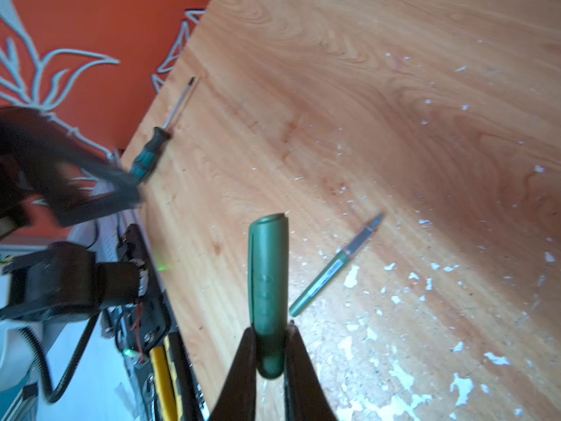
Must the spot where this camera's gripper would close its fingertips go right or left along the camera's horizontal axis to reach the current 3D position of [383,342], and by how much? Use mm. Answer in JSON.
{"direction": "right", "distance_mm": 87}

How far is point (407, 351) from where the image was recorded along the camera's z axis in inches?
7.51

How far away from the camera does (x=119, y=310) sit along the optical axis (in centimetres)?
40.5

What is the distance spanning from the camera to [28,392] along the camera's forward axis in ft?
1.766

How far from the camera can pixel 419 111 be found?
0.695ft

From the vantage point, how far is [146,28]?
0.435 meters

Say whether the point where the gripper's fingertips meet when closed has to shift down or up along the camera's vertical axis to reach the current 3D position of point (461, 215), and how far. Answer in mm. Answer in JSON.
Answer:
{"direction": "up", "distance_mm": 46}

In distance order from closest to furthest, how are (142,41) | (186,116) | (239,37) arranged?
1. (239,37)
2. (186,116)
3. (142,41)

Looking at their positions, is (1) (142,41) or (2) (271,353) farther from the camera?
(1) (142,41)

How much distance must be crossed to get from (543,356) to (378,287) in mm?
98

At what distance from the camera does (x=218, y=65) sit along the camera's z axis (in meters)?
0.376

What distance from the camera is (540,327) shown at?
0.157 meters

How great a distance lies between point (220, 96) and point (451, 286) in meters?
0.359

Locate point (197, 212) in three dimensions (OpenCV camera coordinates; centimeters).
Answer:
(-12.4, 0.1, 34.7)

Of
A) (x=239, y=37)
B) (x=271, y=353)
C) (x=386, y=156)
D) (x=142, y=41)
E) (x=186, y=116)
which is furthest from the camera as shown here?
(x=142, y=41)

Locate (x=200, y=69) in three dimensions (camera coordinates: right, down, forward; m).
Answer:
(-0.141, -0.229, 0.401)

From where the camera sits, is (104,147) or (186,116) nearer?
(186,116)

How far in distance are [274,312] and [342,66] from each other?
0.260 metres

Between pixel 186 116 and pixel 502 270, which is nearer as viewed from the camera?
pixel 502 270

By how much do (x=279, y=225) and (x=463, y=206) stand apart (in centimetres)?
17.5

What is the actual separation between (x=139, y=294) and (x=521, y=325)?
43.2cm

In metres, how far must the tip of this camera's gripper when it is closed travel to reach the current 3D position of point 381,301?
0.142

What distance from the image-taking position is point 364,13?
25.4cm

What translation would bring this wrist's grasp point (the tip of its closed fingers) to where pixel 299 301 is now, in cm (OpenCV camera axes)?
(2.2, 3.4, 13.8)

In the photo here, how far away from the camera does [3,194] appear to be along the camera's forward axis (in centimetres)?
11.8

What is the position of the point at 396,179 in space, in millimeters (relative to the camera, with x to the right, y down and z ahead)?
(103, -26, 213)

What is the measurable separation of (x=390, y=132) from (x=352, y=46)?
0.107m
